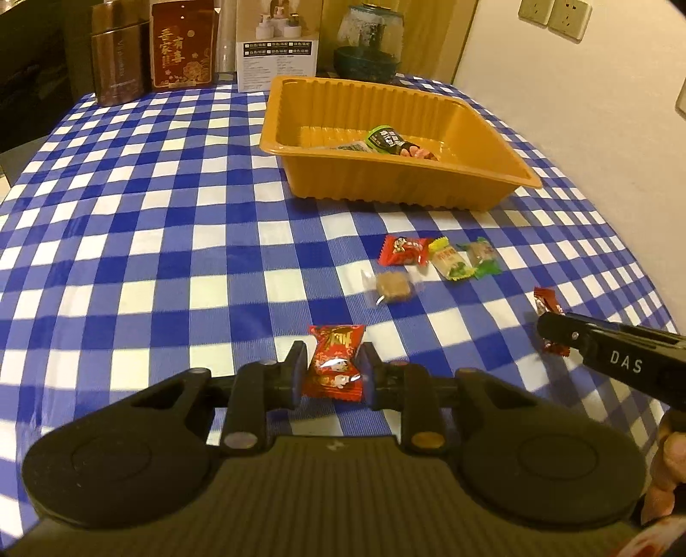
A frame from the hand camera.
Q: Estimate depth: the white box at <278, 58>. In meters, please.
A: The z-distance from the camera to the white box at <278, 58> is 0.428 metres.
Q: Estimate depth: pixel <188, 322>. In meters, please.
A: The z-distance from the camera to pixel <188, 322> is 0.193 metres.
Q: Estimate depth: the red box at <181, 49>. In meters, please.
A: The z-distance from the camera to the red box at <181, 49> is 0.388 metres.
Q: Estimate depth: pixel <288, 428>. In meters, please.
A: The z-distance from the camera to pixel <288, 428> is 0.160 metres.
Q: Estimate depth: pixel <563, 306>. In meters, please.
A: The z-distance from the camera to pixel <563, 306> is 0.249 metres.
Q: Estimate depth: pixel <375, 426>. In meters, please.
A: The z-distance from the camera to pixel <375, 426> is 0.168 metres.
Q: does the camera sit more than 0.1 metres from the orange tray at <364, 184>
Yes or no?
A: Yes
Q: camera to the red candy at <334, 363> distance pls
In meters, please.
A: The red candy at <334, 363> sits 0.146 metres from the camera.
